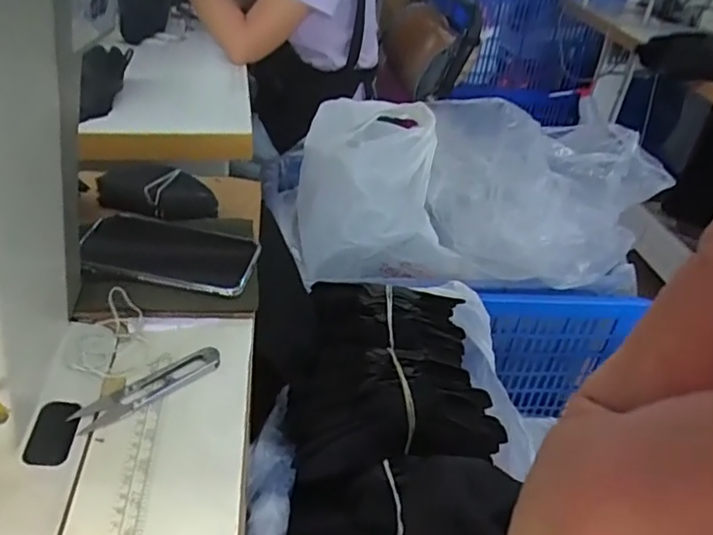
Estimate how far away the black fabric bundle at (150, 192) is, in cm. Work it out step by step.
Edges: (96, 180), (219, 204)
Physical span ≈ 13.7 cm
Span in pixels = √((219 - 96)² + (204 - 180)²) = 125 px
Focal length ≈ 580 px
Depth = focal length × physical span / span in pixels = 580 × 13.7 / 125 = 63.6 cm
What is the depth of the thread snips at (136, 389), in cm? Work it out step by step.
Edges: (69, 421), (215, 348)
Physical span ≈ 12.9 cm
Span in pixels = √((215 - 69)² + (421 - 348)²) = 163 px
Depth = focal length × physical span / span in pixels = 580 × 12.9 / 163 = 45.9 cm
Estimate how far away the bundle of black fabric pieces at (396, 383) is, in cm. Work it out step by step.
Edges: (286, 428), (504, 428)
Physical span ≈ 25.0 cm
Span in pixels = 504 - 286 = 218 px
Depth = focal length × physical span / span in pixels = 580 × 25.0 / 218 = 66.5 cm
